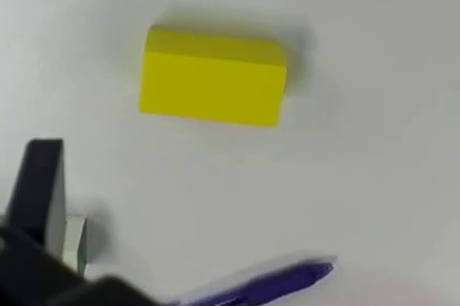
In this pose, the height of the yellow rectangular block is 0.03 meters.
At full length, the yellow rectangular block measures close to 0.06 meters.
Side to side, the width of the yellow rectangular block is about 0.04 meters.
